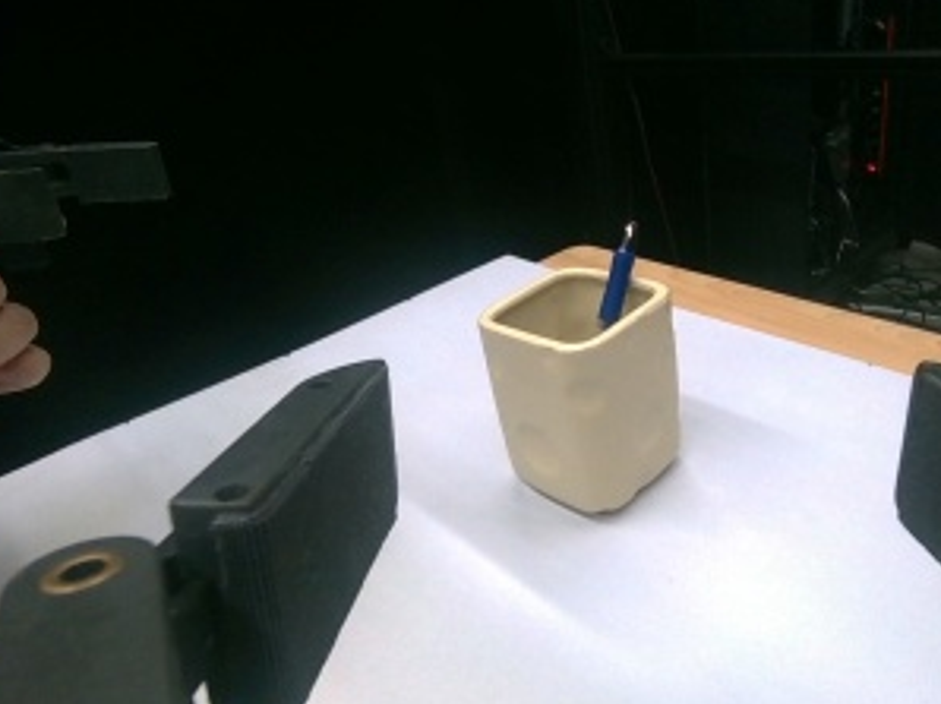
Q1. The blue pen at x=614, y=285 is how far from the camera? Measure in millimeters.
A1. 368 mm

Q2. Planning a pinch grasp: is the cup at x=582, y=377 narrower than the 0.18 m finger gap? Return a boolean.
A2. true

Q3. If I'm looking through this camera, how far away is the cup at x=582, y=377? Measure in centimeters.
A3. 32.0 cm

